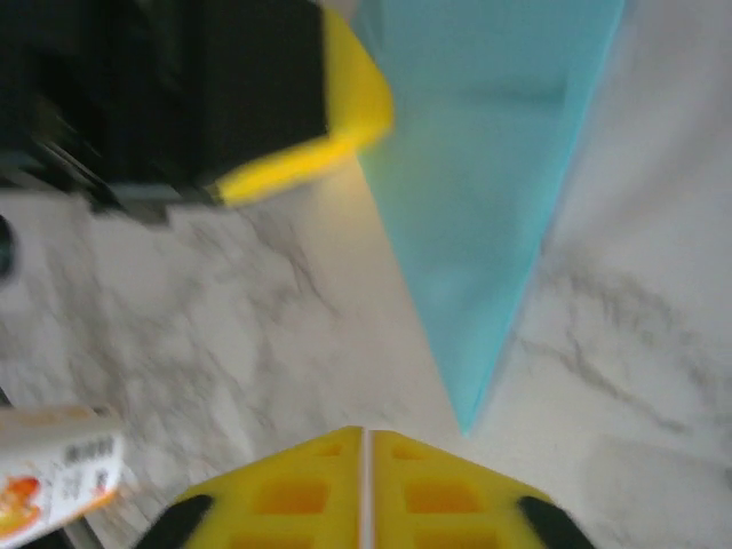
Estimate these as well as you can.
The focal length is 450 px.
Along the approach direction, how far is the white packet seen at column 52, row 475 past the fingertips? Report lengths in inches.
approx. 3.8 in

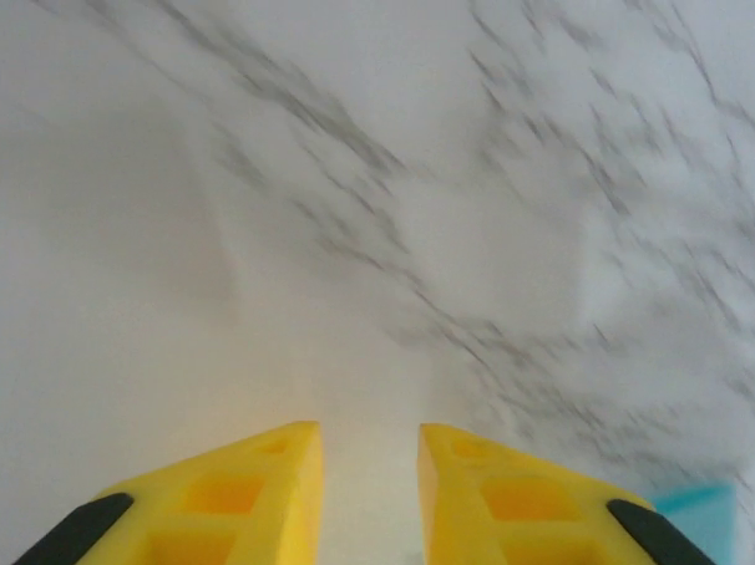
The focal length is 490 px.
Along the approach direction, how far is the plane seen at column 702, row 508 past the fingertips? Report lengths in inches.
approx. 1.0 in

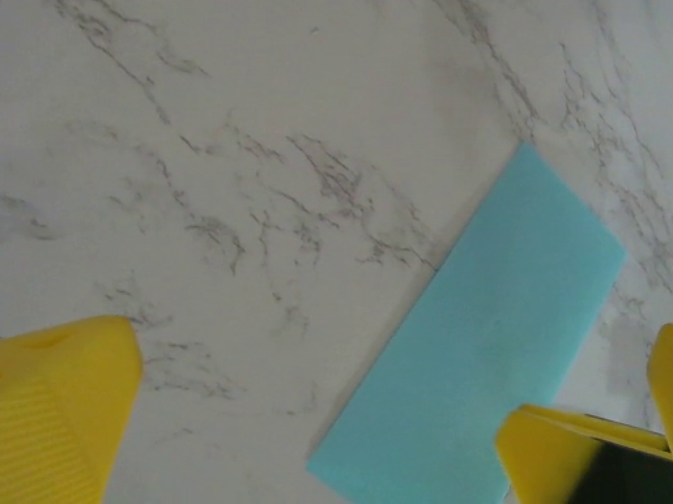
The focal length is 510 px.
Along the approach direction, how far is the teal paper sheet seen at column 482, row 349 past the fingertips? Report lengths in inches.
approx. 4.6 in

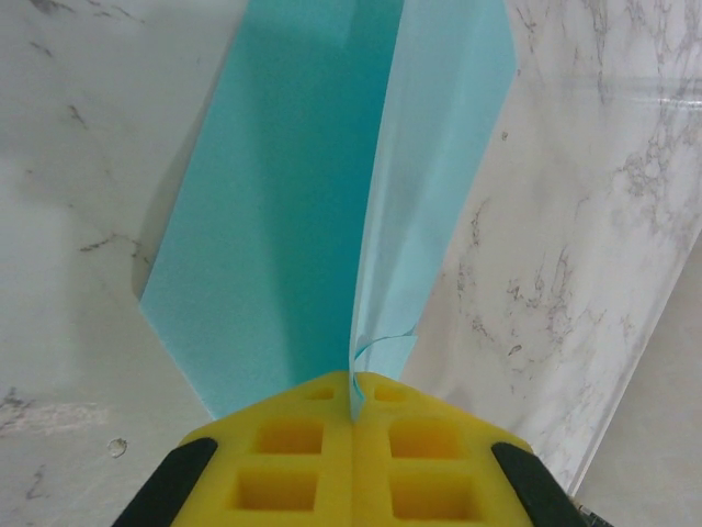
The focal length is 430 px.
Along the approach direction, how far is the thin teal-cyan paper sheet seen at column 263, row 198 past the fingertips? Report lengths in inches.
approx. 1.0 in

